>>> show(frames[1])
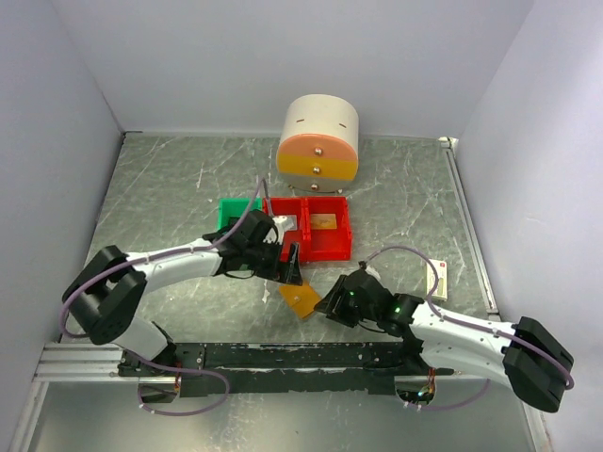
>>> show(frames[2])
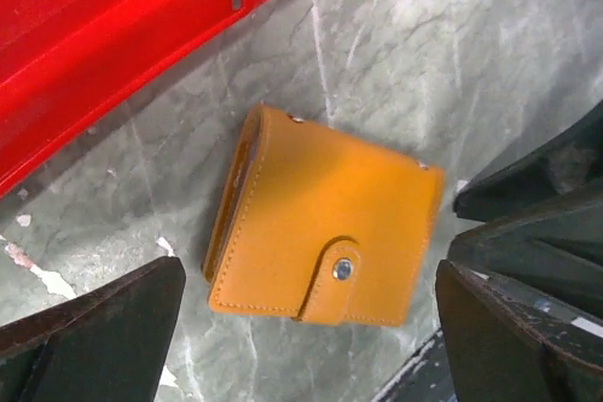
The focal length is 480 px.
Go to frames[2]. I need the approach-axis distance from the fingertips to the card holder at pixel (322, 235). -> 3.5 centimeters
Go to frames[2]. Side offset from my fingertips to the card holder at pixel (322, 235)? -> left by 0.3 centimeters
